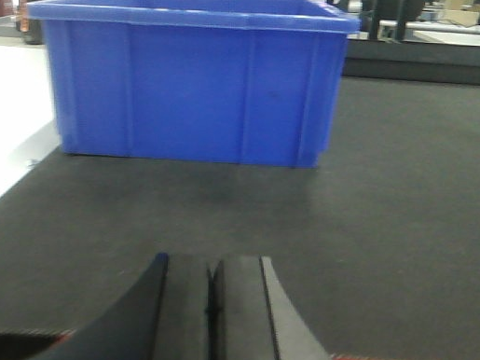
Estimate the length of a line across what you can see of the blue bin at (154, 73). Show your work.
Actual size: about 31.2 cm
Endpoints: (50, 67), (337, 84)
Size in the image = sqrt((337 - 50)^2 + (84 - 67)^2) = 288 px
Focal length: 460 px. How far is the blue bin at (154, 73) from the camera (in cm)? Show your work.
Depth = focal length * actual size / size in the image = 460 * 31.2 / 288 = 49.8 cm
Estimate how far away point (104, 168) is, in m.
0.522
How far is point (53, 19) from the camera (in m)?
0.470
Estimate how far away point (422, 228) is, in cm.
42.9
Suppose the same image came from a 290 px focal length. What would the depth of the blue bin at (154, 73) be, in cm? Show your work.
Depth = focal length * actual size / size in the image = 290 * 31.2 / 288 = 31.4 cm
